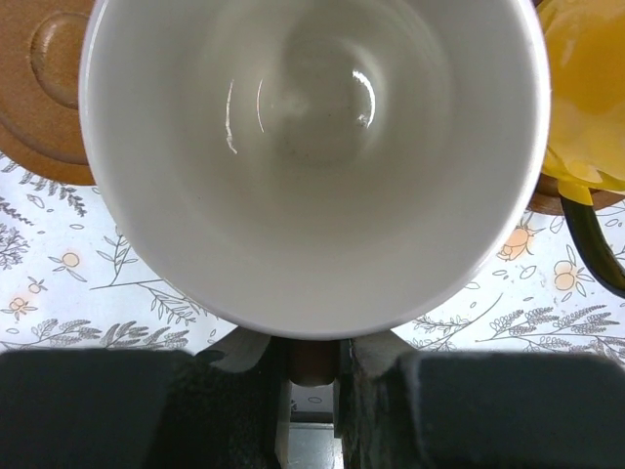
Q: Compare the depth of the surface at (525, 244) and the surface at (463, 199). Which is farther?
A: the surface at (525, 244)
Q: Please identify which of the surface at (6, 309) and the surface at (576, 36) is nearest the camera.
A: the surface at (576, 36)
Q: Less than 0.11 meters from the camera: is that where the surface at (66, 344) is? Answer yes or no.
A: no
Q: Tell me the distance from the camera to the surface at (350, 306). Give it in m.
A: 0.08 meters
